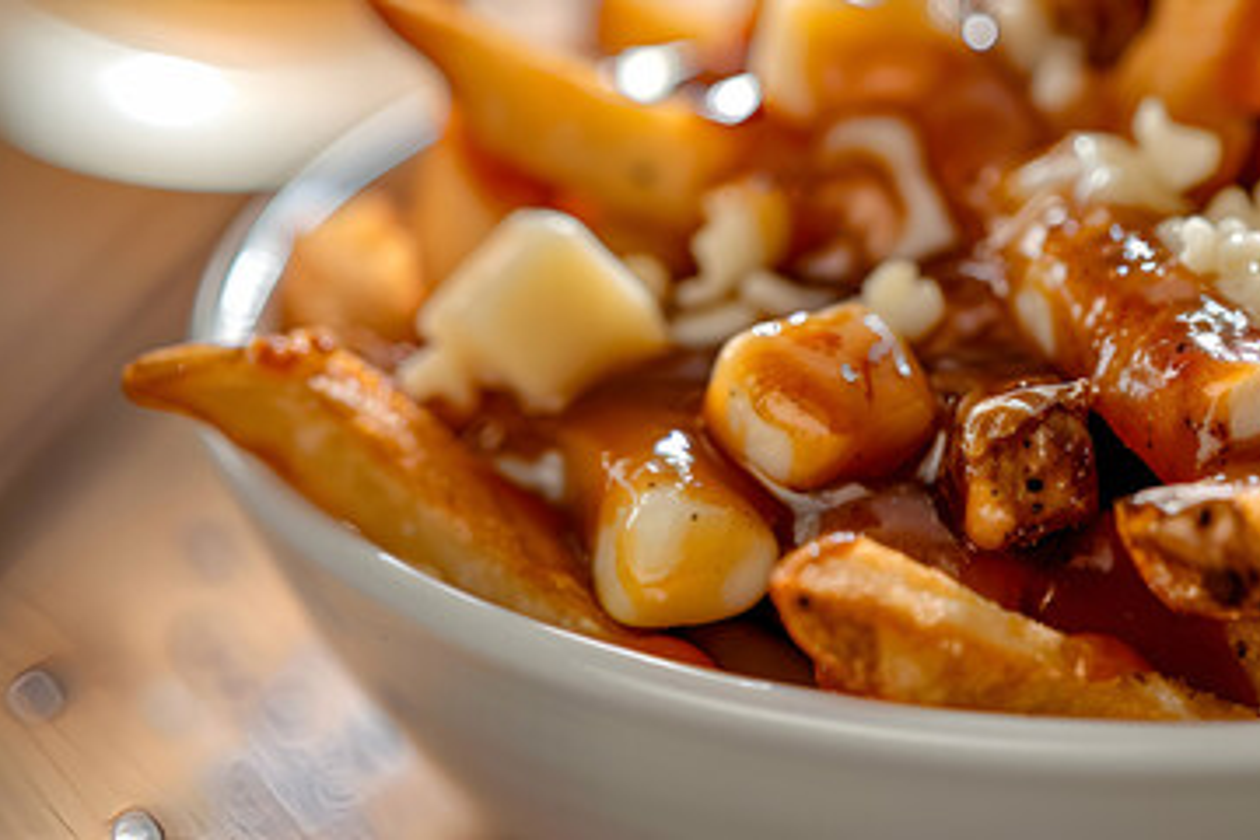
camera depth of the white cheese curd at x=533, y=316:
0.293 meters
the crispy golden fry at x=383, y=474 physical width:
0.012 meters
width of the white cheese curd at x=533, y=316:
0.024 meters
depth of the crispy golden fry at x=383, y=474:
0.273 meters
